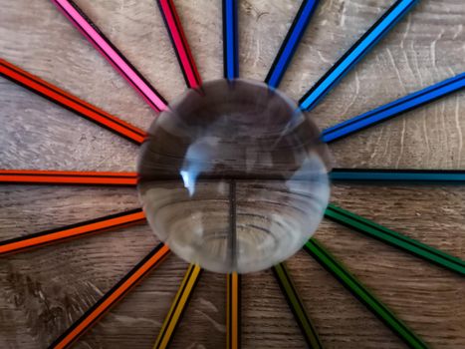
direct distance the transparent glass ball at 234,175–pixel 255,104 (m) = 0.033
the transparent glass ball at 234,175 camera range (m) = 0.296
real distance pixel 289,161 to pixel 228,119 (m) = 0.030
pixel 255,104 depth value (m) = 0.306
